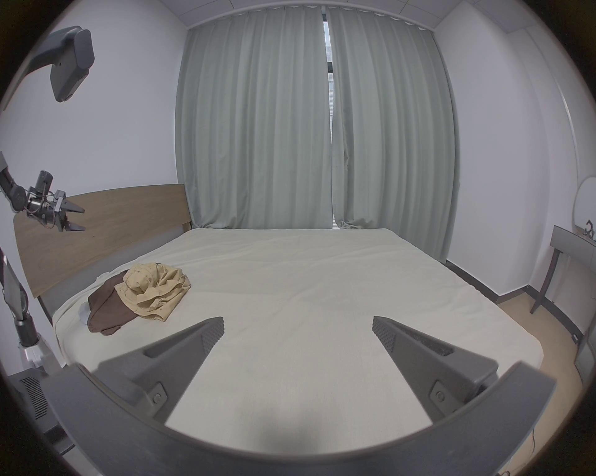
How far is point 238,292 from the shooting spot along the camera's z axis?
0.570 m

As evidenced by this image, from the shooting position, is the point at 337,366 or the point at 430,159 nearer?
the point at 337,366

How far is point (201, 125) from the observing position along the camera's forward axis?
118.6 centimetres

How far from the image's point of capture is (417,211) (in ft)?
4.284

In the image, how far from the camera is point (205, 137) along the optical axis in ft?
4.073

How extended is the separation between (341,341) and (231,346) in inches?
11.09

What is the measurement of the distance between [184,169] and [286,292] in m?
1.555

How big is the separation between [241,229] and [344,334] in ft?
4.271

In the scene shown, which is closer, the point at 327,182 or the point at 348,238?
the point at 348,238

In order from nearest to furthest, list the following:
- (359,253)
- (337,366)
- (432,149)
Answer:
(337,366), (359,253), (432,149)

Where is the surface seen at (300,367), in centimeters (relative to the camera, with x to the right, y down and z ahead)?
(0.7, 28.6, 30.1)

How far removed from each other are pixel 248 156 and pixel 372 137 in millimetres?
1089

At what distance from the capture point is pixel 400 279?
0.613m

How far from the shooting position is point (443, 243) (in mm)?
1374

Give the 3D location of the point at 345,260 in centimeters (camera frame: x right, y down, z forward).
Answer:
(25.2, 11.3, 82.1)

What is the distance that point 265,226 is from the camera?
1.521m

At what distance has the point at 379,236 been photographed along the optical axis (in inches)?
47.59

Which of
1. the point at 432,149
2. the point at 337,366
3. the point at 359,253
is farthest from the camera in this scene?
the point at 432,149

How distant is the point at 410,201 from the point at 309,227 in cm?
99.4

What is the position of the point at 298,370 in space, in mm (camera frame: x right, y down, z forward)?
(2, 289, 291)

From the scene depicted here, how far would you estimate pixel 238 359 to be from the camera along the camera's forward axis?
1.031ft

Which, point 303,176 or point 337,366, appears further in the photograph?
point 303,176

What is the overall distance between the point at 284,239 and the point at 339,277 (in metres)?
0.600
